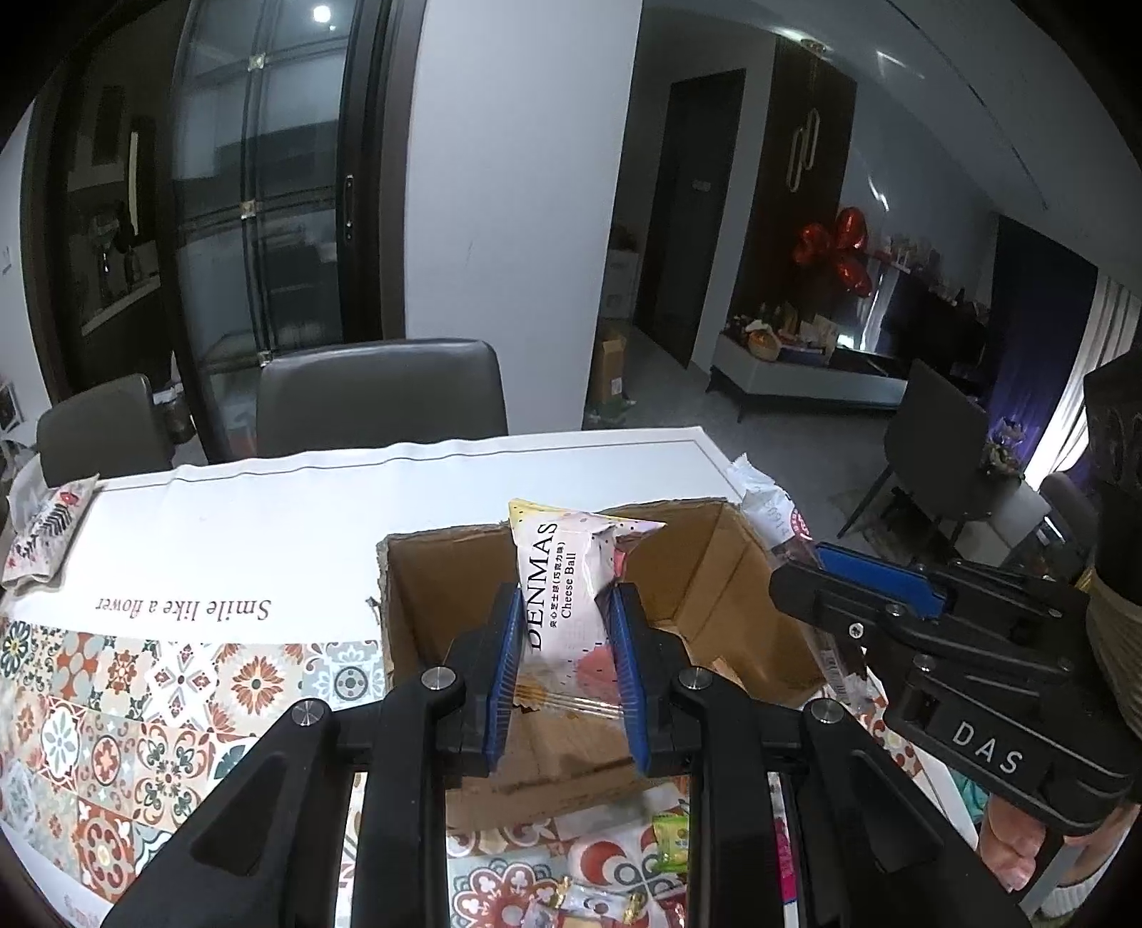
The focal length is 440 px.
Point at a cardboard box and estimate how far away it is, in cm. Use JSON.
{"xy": [608, 359], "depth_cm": 145.5}
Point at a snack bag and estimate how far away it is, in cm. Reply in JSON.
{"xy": [569, 552], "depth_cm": 12.0}
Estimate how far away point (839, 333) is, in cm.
224.0
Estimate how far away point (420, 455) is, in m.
0.546
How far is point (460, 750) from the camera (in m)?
0.067
